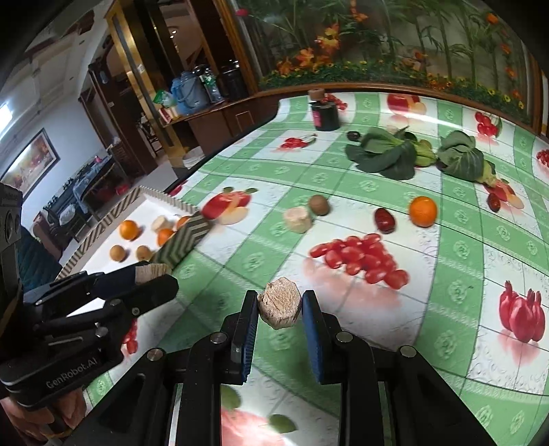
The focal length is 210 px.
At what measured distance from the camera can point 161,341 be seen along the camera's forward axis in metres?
0.176

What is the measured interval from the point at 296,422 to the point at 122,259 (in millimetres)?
322

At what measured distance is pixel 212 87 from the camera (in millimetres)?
1260

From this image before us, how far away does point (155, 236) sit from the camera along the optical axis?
286mm

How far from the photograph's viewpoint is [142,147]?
292.2cm

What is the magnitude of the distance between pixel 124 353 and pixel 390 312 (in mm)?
279

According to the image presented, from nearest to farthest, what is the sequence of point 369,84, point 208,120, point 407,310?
point 407,310, point 369,84, point 208,120

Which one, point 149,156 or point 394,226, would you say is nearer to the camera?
point 394,226

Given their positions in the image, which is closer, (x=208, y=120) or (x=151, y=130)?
(x=208, y=120)

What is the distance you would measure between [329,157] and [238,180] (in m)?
0.153

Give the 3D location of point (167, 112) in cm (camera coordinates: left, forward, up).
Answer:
(100.9, 149.6, 121.9)

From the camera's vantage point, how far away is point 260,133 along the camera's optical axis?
471mm

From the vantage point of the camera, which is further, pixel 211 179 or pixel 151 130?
pixel 151 130

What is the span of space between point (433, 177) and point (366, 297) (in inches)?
8.35

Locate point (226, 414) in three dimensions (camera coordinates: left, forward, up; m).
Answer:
(0.039, 0.121, -0.131)

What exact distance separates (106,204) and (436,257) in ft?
14.335

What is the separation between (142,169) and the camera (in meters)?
3.069

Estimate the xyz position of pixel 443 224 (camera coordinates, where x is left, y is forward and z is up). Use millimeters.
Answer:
(-182, 177, 21)

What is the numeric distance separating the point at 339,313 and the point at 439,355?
0.094 metres

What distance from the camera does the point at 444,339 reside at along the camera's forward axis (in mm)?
113

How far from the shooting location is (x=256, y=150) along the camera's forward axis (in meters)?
0.408

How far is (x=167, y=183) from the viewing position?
2.445 metres

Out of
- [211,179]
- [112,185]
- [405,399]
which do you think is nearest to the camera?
[405,399]
